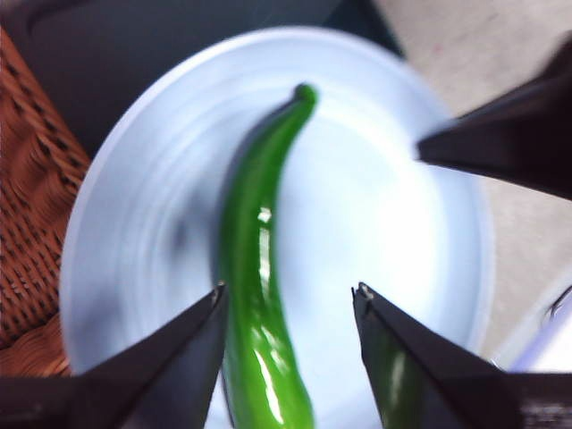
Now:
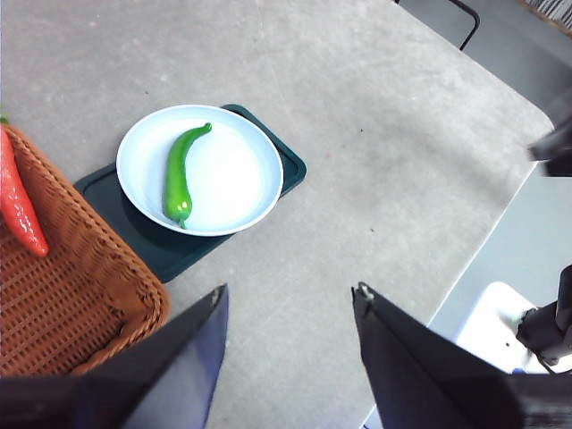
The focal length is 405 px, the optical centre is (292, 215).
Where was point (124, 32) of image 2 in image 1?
out of view
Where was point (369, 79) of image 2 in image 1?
out of view
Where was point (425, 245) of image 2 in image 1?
[537, 221]
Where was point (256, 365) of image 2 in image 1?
hidden
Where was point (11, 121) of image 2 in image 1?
out of view
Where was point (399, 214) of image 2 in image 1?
hidden
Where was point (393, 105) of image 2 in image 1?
out of view
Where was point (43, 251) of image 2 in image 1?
out of view
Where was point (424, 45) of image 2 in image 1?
out of view
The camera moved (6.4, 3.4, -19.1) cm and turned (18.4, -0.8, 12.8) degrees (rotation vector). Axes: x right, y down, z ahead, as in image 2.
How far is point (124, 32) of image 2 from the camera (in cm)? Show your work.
Same point in image 1: out of view, so can't triangulate
Estimated depth ≈ 63.5 cm
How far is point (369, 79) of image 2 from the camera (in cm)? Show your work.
Same point in image 1: out of view, so can't triangulate
Estimated depth ≈ 72.8 cm
